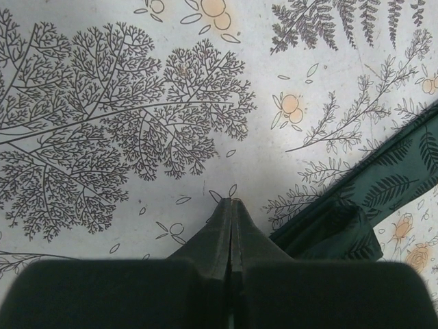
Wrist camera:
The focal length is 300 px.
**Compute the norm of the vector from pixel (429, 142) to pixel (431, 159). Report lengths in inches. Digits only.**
0.5

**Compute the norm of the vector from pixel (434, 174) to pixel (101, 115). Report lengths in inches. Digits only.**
8.0

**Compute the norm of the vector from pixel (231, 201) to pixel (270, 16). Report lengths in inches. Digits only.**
3.6

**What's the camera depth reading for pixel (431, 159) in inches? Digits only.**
7.2

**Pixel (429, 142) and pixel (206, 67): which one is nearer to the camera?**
pixel (206, 67)

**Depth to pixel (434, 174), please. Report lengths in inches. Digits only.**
7.3

